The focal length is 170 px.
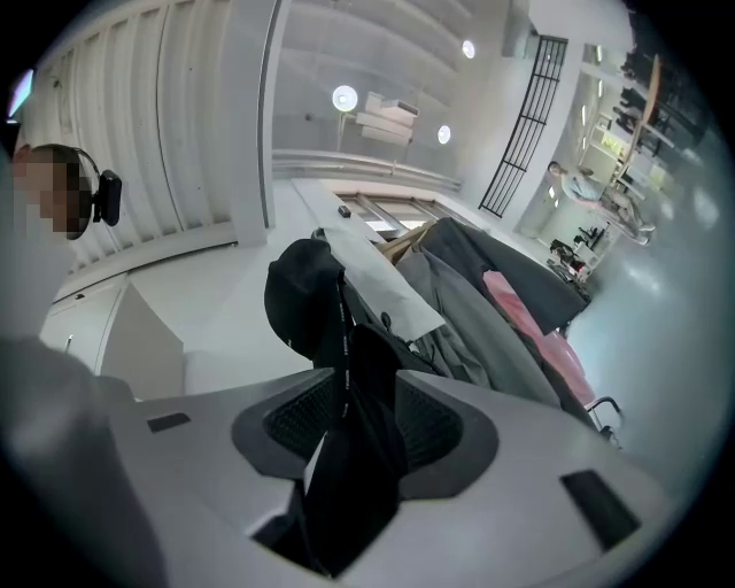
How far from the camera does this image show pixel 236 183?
34.45 inches

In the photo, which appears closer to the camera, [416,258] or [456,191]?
[416,258]

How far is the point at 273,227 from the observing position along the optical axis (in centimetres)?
145.8

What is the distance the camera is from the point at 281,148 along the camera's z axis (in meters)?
2.691

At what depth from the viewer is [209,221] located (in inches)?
43.60

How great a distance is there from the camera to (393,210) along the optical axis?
3.657 metres

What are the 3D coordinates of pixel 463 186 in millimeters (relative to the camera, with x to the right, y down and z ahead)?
(3325, -3452, 4860)

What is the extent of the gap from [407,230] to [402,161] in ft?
10.538

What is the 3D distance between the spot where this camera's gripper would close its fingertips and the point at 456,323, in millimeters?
335

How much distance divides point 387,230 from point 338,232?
7.252ft

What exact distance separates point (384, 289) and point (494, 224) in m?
5.069

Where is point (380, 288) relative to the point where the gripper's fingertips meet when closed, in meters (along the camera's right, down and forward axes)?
(0.038, -0.054, 0.219)

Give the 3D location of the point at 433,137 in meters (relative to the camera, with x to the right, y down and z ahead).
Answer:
(2.149, -4.727, 4.145)

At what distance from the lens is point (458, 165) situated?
471.7 centimetres

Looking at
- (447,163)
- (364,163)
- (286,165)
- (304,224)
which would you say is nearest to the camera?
(304,224)

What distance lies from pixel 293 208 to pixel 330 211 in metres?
0.431

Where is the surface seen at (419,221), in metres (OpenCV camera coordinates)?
(1.171, -1.445, 3.432)

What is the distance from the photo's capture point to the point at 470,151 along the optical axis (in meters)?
4.189

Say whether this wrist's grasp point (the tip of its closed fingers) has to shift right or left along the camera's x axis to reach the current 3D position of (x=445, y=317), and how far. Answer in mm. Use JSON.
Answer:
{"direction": "right", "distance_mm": 198}

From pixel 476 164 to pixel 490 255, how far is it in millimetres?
6289

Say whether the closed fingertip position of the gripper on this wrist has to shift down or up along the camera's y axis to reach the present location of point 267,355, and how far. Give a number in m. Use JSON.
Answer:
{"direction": "down", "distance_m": 0.251}

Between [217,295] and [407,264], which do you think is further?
[217,295]

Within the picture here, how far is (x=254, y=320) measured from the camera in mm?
812

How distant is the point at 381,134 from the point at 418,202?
2.004 m

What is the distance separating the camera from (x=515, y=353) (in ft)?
0.878

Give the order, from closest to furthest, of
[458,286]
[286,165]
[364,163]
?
[458,286]
[286,165]
[364,163]

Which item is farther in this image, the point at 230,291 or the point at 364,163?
the point at 364,163
